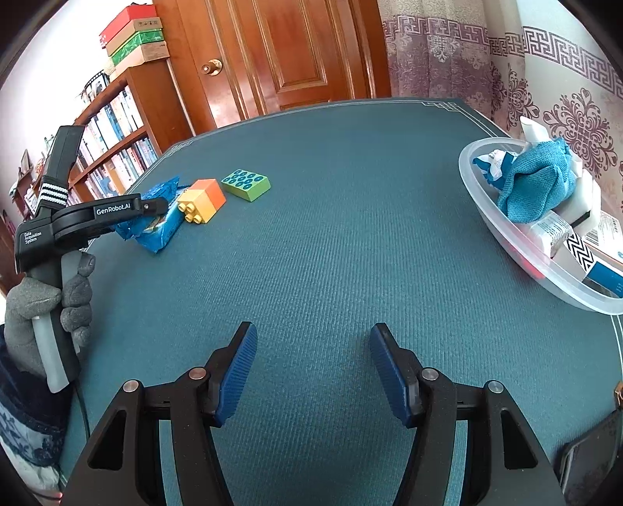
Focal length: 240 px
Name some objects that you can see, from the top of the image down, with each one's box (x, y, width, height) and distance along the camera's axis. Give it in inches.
- wooden bookshelf: [69, 59, 123, 143], 24.8 in
- book: [126, 146, 19, 30], 30.5 in
- book: [110, 154, 25, 36], 33.4 in
- green toy block: [221, 169, 50, 33], 9.2 in
- orange and yellow block: [178, 179, 48, 45], 8.6 in

